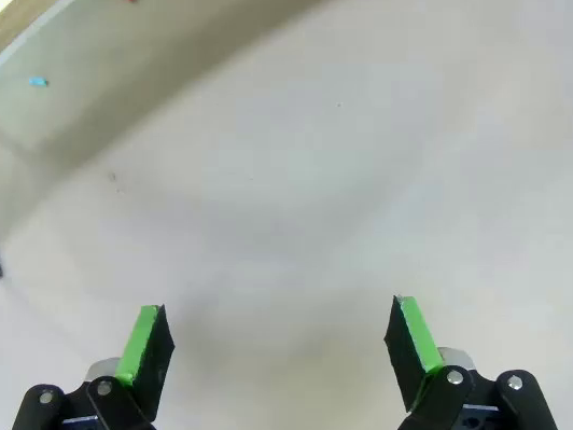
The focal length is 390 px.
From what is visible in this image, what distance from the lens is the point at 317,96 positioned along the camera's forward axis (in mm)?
239

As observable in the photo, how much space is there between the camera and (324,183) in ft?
0.773

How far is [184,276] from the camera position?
24.1cm

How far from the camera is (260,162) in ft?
0.788

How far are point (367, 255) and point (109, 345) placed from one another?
0.185m

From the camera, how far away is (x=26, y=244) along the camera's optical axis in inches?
10.06

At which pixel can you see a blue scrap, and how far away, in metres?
(36,80), 0.264 metres

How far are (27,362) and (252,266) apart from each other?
0.677ft

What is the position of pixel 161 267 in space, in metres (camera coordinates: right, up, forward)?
(-0.081, -0.034, 0.243)

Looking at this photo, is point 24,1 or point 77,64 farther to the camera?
point 77,64

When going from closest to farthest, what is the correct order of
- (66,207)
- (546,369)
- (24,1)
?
1. (24,1)
2. (546,369)
3. (66,207)

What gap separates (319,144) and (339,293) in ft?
0.299

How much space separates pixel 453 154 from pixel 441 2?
0.369ft

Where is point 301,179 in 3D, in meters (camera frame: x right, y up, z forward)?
(0.009, 0.022, 0.237)

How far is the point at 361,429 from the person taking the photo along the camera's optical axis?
22.3 cm

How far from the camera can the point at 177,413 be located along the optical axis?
235 mm

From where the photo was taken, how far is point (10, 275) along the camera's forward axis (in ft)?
0.840

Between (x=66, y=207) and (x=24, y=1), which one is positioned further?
(x=66, y=207)
